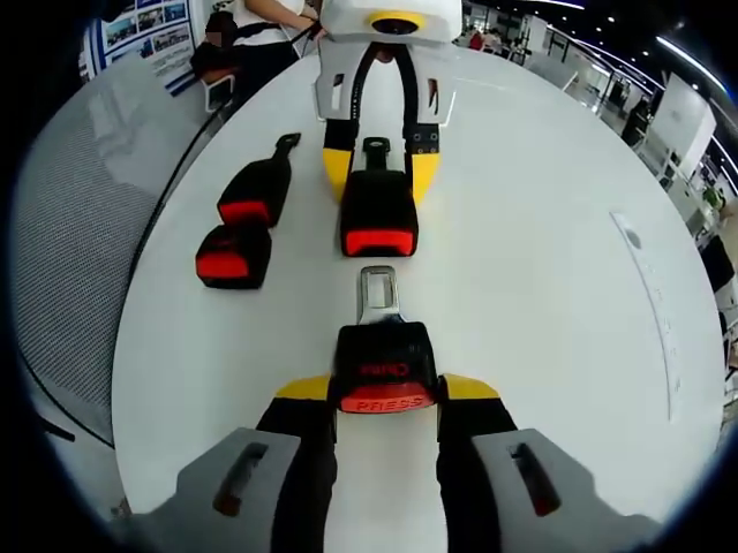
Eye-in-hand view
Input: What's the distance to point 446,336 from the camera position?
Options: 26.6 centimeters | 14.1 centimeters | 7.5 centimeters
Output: 14.1 centimeters
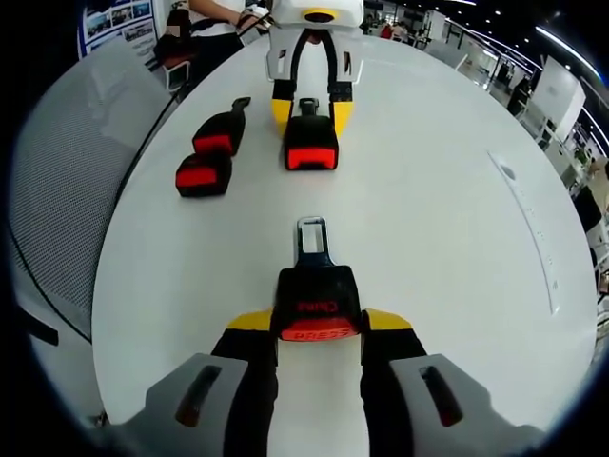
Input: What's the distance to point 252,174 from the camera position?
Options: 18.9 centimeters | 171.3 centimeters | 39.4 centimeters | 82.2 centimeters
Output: 18.9 centimeters
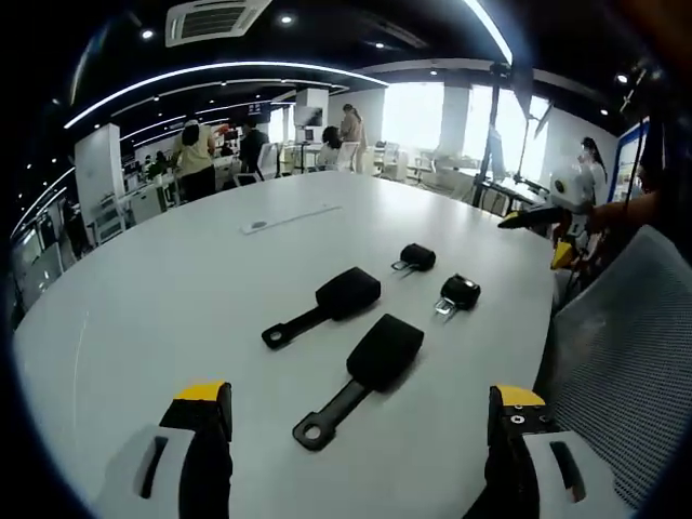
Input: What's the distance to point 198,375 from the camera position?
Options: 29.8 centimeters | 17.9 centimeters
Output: 17.9 centimeters
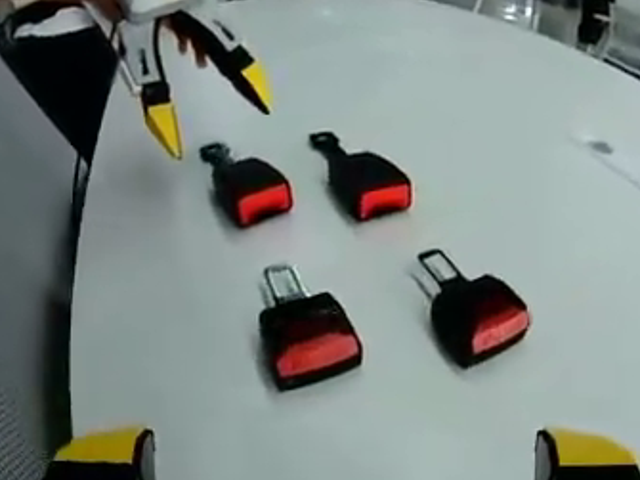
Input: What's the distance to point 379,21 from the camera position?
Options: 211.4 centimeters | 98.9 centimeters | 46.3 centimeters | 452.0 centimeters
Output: 98.9 centimeters
